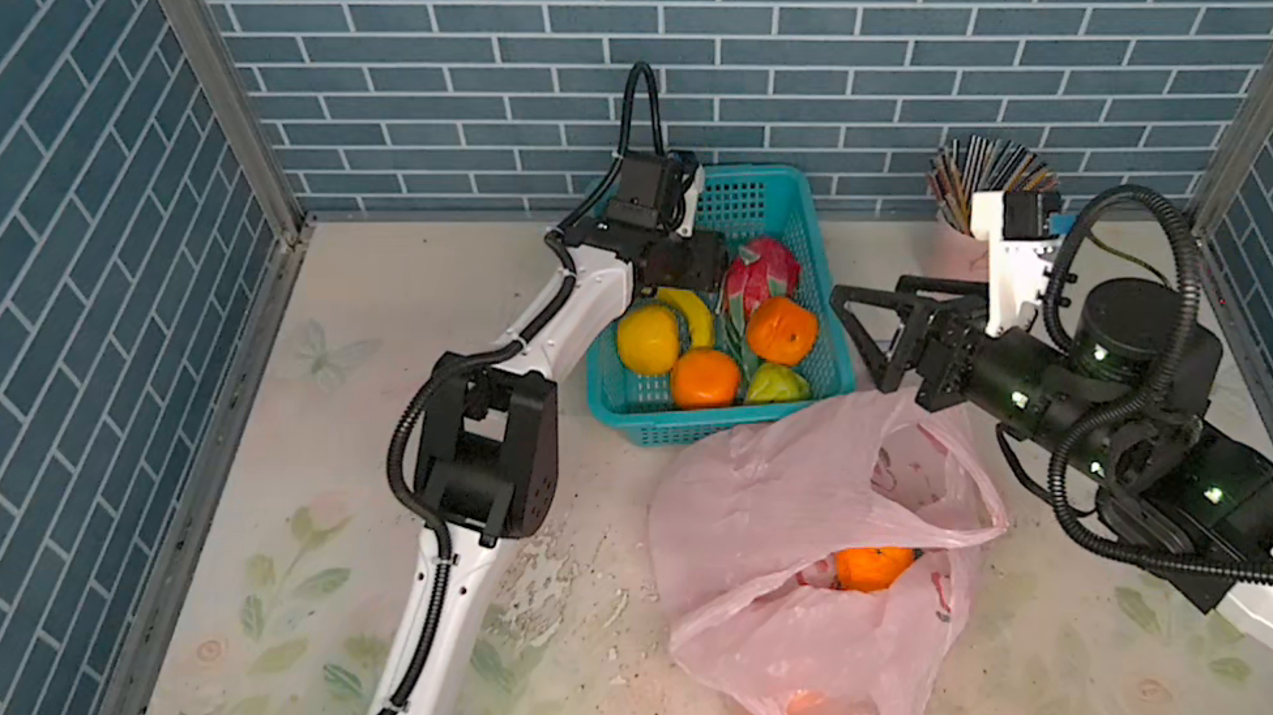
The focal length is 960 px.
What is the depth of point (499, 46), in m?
1.077
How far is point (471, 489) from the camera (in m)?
0.702
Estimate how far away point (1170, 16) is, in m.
1.049
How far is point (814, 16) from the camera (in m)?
1.039
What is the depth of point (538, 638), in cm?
89.0
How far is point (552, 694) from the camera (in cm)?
86.3
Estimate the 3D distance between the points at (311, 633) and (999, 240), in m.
0.713
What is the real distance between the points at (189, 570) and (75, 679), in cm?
12.5
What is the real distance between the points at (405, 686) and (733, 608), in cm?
25.5
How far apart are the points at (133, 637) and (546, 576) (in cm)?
40.6
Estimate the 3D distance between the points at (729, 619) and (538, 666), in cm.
21.6
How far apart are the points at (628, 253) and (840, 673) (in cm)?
38.9
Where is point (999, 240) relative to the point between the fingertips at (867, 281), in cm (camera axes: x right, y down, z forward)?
6.8, -2.3, -8.1
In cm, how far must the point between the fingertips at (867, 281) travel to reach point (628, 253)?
25.1
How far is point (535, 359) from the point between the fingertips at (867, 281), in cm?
25.3
